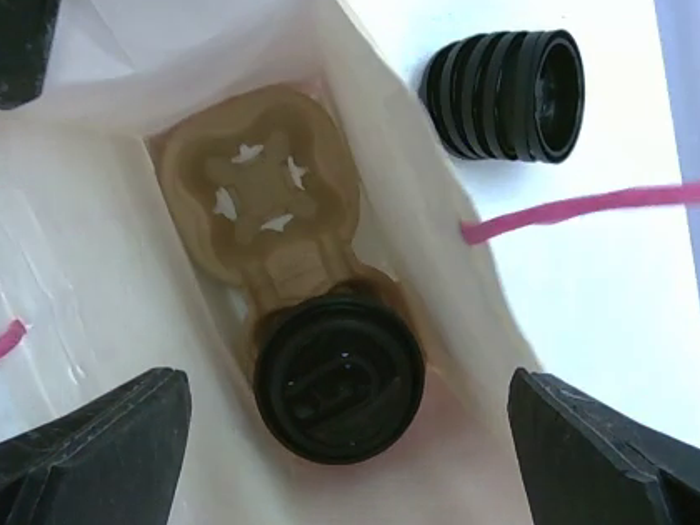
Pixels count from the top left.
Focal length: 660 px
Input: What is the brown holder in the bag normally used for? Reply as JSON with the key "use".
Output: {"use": "carrying drink cups"}
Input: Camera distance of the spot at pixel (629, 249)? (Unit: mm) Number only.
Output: 594
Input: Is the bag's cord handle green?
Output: No, it's pink.
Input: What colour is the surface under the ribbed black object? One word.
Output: White
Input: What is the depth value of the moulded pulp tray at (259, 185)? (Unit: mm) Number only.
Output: 400
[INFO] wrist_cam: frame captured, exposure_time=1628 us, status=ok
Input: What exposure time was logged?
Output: 1628 us
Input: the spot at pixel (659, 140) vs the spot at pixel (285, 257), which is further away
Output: spot at pixel (659, 140)
